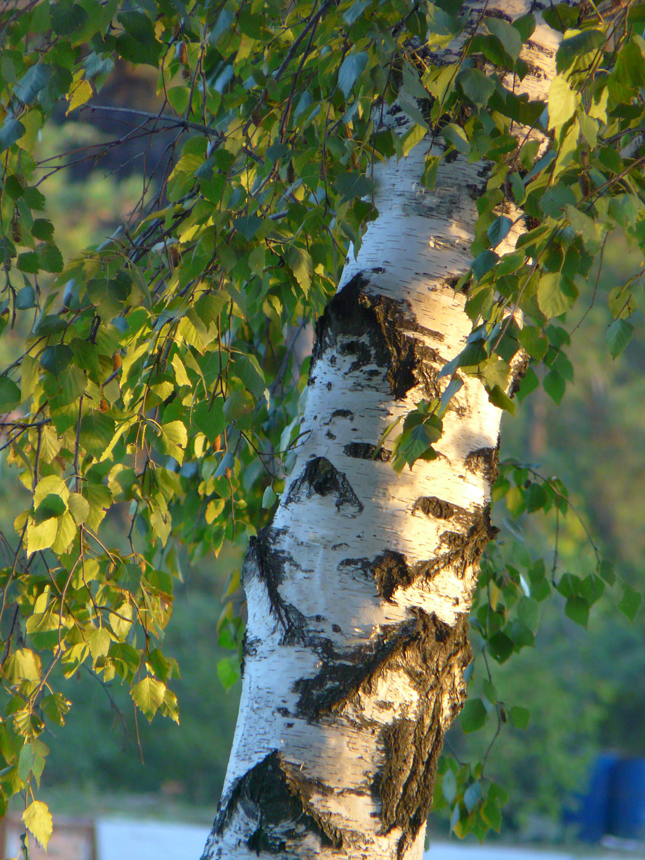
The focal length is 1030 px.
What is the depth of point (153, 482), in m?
1.116
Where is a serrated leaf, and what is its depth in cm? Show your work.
Location: (39, 821)
Edges: (32, 801), (45, 848)
Size in the image = √((45 - 32)² + (848 - 801)²) = 49 px
Real size ≈ 5.0 cm
Distance from the camera = focal length × real size / size in the image = 1030 × 5.0 / 49 = 105.1 cm
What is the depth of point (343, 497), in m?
1.004
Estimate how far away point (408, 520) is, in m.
1.000
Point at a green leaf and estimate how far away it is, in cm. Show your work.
Location: (137, 39)
Edges: (126, 12), (150, 64)
Size in the image = √((150 - 126)² + (64 - 12)²) = 57 px
Real size ≈ 5.5 cm
Distance from the camera = focal length × real size / size in the image = 1030 × 5.5 / 57 = 99.4 cm
